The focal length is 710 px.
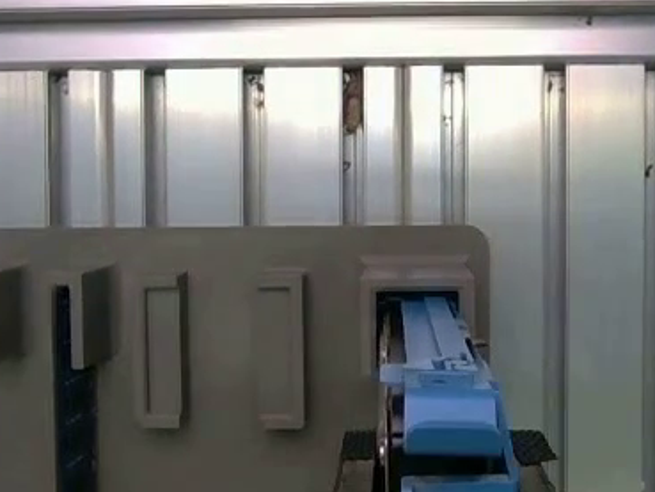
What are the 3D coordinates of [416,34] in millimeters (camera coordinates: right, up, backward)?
(35, 84, -272)

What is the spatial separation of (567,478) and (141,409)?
6.64 inches

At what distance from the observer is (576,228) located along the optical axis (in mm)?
271

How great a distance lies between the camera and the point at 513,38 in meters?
0.266

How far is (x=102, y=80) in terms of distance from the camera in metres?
0.289

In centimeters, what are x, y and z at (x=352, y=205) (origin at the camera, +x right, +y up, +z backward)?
(1.0, 1.7, -28.4)

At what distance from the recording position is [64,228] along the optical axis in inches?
11.38

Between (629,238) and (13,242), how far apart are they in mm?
244

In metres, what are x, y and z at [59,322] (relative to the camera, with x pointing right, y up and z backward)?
(-0.096, -0.027, -0.265)

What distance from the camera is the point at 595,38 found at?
26.2 cm

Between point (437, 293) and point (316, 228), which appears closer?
point (437, 293)

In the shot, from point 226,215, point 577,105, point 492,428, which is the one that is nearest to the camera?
point 492,428

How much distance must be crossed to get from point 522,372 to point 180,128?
168mm

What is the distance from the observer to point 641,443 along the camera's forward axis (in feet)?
0.905

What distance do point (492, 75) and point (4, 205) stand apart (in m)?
0.204

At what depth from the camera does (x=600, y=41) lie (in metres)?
0.262

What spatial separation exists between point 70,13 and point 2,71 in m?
0.037

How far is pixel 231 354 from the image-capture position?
0.283 m

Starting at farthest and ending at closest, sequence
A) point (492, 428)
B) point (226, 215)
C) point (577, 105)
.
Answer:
1. point (226, 215)
2. point (577, 105)
3. point (492, 428)

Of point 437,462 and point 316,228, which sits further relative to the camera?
point 316,228

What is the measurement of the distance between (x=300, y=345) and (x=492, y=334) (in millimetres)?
76

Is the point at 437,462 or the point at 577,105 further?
the point at 577,105

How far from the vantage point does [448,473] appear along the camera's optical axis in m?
0.126
